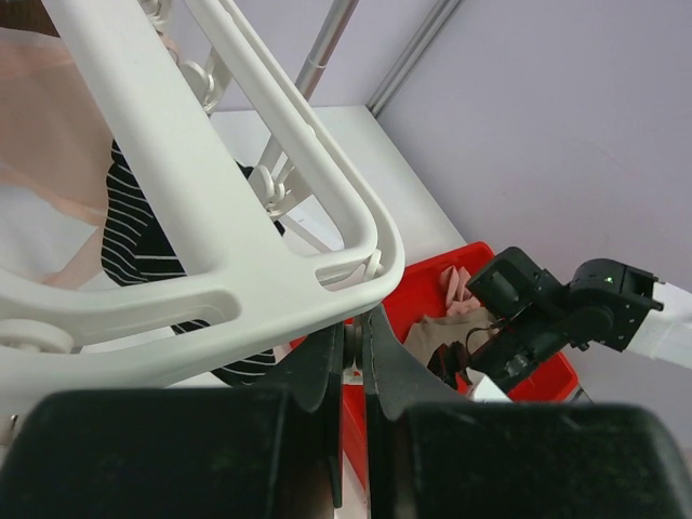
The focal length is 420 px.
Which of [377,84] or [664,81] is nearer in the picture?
[664,81]

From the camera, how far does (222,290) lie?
0.343 ft

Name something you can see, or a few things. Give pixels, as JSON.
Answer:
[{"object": "pale pink sock", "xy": [460, 287]}]

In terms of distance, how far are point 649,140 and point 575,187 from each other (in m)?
0.128

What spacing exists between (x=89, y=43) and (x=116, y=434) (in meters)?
0.146

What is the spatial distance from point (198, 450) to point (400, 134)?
1000 mm

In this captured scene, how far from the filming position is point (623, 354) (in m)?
0.763

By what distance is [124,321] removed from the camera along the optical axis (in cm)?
9.1

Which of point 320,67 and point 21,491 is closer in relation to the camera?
point 21,491

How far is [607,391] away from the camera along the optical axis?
0.802 m

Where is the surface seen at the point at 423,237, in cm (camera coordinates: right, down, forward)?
(14.1, -4.5, 83.3)

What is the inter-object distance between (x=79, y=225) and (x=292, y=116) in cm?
46.1

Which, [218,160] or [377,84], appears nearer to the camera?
[218,160]

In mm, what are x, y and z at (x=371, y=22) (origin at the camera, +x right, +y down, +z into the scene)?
(36, -427, 752)

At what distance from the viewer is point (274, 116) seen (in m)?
0.161

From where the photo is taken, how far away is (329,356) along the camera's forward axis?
0.096 meters

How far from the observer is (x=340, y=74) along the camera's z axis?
83.3 cm

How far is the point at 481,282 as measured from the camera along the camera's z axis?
0.445 m
